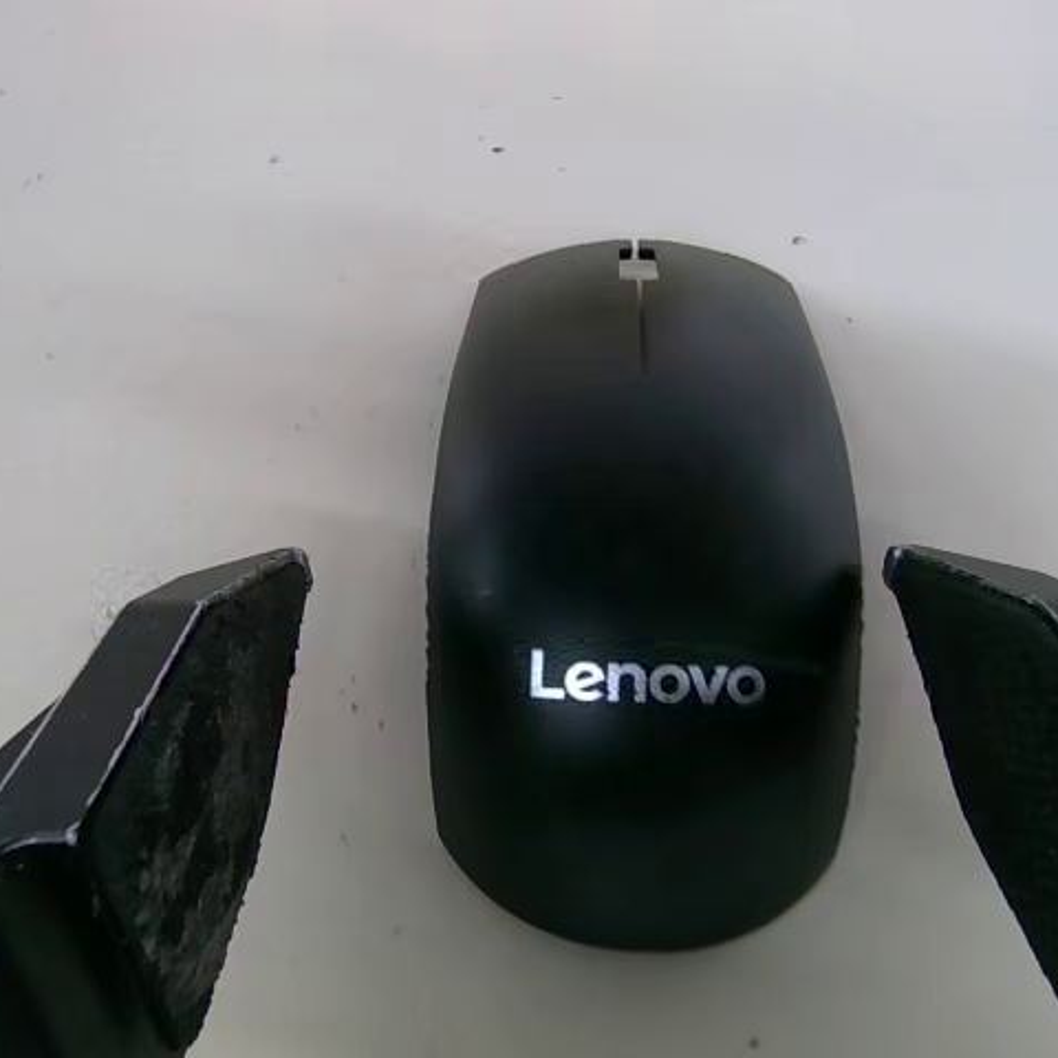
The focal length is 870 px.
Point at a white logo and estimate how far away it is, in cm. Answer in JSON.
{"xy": [589, 682], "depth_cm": 9.6}
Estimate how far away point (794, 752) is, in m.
0.099
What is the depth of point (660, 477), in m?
0.104
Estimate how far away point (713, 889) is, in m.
0.100
